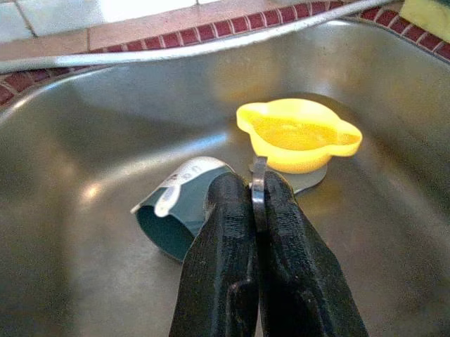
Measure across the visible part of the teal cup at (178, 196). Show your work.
Real span ≈ 10.4 cm
Opposite edges: (153, 241), (201, 157)
Span in pixels = √((201 − 153)² + (241 − 157)²) = 97 px
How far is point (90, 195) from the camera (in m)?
0.332
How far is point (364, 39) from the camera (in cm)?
31.6
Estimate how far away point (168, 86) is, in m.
0.318
